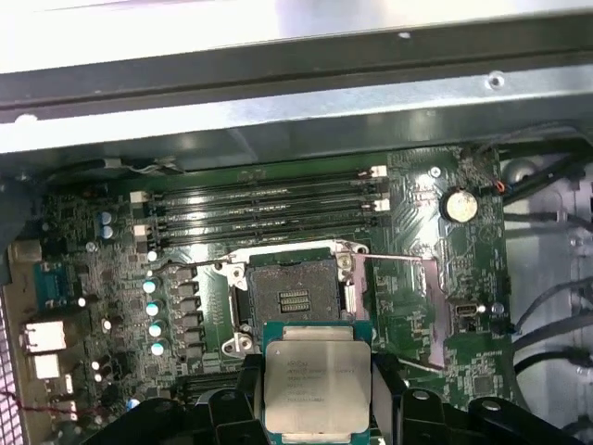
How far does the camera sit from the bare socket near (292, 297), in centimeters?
24.2
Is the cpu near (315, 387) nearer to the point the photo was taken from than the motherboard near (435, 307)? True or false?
true
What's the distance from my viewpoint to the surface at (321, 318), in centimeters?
24.1
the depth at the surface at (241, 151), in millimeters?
201
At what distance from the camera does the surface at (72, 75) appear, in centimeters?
8.8
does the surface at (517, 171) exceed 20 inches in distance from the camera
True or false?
false
